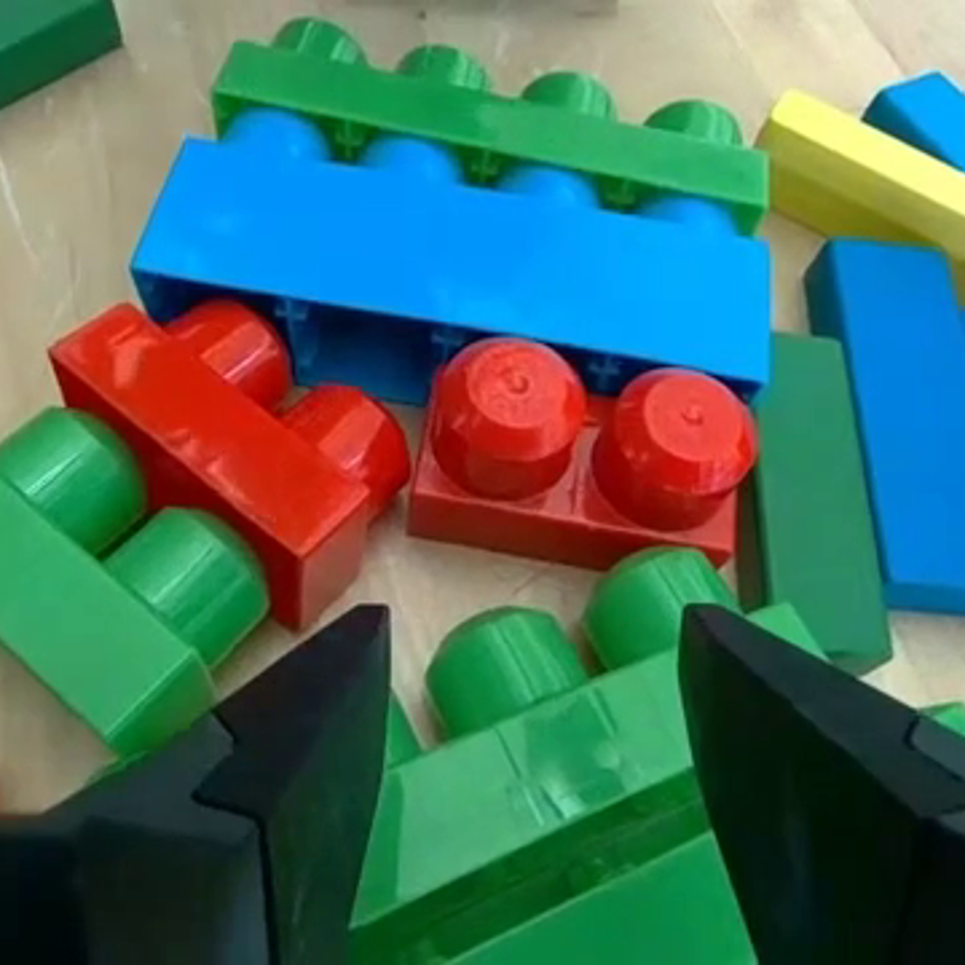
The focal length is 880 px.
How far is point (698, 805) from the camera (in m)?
0.139
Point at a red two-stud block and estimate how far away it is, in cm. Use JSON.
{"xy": [550, 486], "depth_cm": 16.5}
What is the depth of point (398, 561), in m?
0.178
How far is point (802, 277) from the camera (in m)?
0.219
